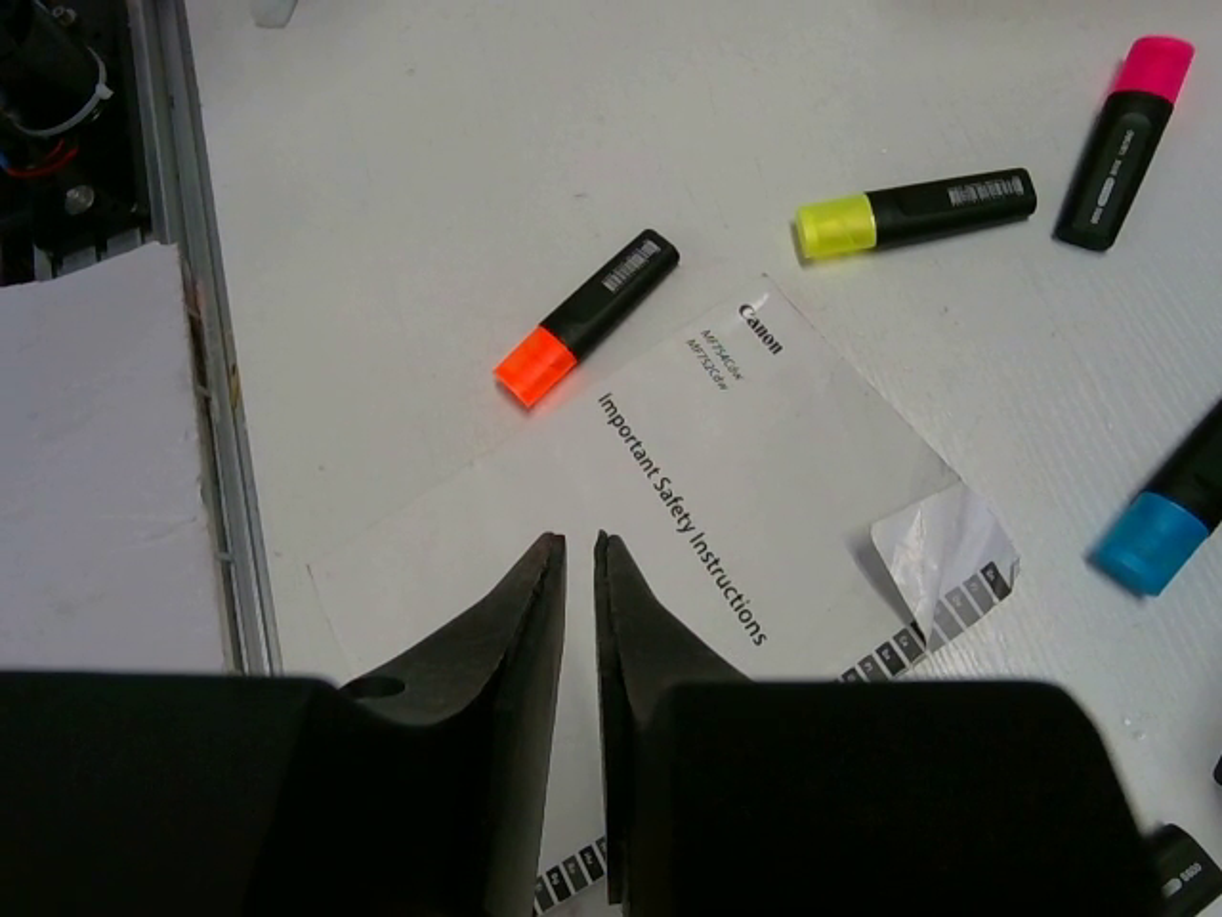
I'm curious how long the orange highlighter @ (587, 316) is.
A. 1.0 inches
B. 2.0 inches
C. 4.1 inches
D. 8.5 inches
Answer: C.
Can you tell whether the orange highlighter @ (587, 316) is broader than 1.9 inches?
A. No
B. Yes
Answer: A.
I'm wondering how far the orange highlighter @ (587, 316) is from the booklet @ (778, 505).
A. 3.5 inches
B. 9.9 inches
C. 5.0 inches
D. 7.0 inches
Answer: C.
